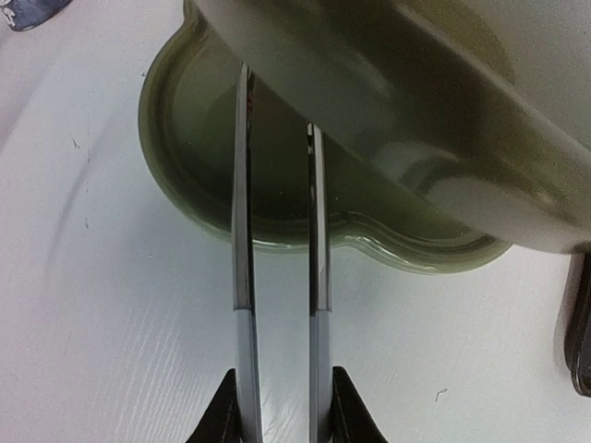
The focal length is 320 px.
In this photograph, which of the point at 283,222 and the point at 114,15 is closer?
the point at 283,222

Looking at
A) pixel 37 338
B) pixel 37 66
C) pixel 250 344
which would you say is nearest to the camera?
pixel 250 344

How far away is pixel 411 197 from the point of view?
163 millimetres

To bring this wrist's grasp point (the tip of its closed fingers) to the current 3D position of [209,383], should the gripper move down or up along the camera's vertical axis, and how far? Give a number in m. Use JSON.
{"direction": "down", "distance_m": 0.033}

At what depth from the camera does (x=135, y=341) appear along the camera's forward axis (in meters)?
0.15

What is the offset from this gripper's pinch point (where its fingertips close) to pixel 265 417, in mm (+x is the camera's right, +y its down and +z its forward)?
(-12, 52, 54)

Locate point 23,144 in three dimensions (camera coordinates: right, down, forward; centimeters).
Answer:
(-18.4, -5.4, 16.2)

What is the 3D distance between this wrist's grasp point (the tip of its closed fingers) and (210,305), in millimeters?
74

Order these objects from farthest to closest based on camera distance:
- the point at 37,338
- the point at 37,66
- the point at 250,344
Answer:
the point at 37,66 → the point at 37,338 → the point at 250,344

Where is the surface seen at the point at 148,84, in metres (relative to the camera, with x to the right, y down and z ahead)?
(-0.080, -0.079, 0.158)

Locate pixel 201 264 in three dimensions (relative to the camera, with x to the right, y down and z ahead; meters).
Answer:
(-0.045, 0.022, 0.158)

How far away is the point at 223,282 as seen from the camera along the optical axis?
15.7cm

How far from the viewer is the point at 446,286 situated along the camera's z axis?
0.16 metres

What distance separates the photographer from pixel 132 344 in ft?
0.49

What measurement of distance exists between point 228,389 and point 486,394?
0.17 m

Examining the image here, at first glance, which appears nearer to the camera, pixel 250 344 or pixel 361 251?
pixel 250 344

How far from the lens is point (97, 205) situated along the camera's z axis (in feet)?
0.52

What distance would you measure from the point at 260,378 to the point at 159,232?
0.308 ft

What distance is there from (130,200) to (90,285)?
0.177ft

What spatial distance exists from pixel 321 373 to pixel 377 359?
0.10 meters

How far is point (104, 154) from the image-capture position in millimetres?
164

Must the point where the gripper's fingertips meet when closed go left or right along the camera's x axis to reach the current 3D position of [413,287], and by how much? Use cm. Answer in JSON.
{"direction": "right", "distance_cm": 6.8}

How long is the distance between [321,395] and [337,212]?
10.2cm

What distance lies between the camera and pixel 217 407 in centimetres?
7.0

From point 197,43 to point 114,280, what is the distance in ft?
0.48

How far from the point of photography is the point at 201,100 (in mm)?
165
